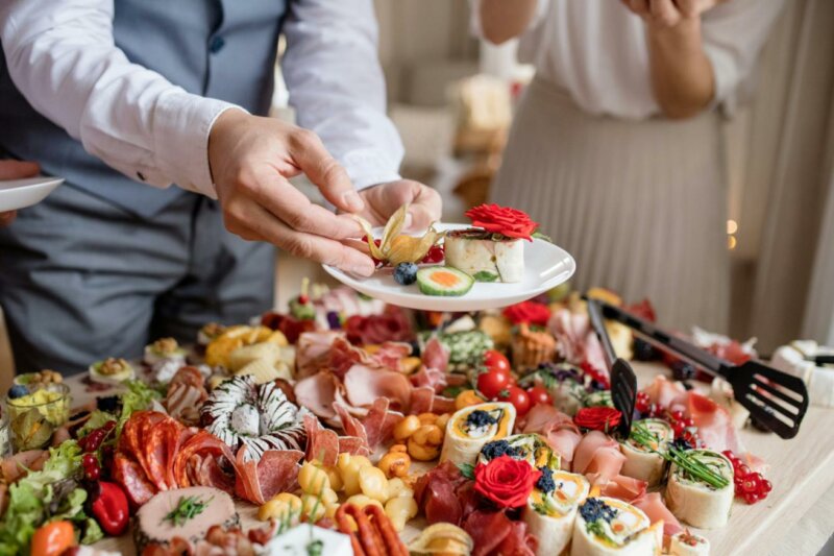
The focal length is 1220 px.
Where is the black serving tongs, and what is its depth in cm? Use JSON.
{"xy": [744, 379], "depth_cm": 107.8}
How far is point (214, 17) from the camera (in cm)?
115.9
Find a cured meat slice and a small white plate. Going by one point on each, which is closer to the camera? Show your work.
Cured meat slice: at (376, 387), depth ≈ 105.9 cm
Small white plate: at (483, 293), depth ≈ 93.6 cm
Comparison: 93.6 < 105.9
Closer to the camera: small white plate
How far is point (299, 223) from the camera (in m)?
0.92
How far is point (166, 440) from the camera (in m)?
0.93
